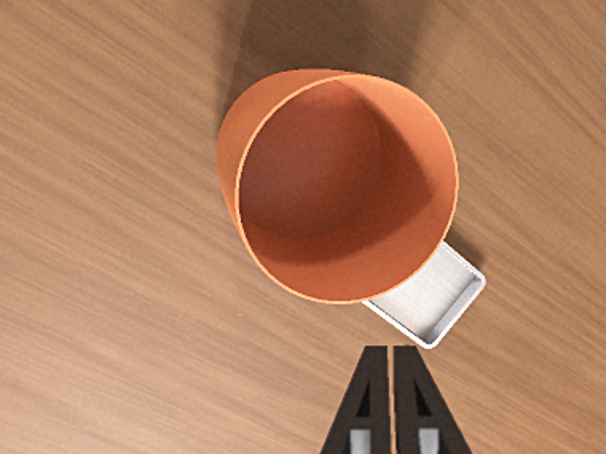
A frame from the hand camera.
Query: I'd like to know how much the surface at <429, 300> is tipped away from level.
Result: 0°
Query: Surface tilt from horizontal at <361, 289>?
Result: 89°
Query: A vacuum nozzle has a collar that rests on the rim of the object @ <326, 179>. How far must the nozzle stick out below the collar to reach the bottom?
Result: 7.1 centimeters
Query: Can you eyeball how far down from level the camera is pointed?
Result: 69°
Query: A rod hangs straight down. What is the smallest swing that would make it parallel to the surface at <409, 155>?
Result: 3°
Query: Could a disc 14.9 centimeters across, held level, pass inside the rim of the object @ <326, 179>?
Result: no
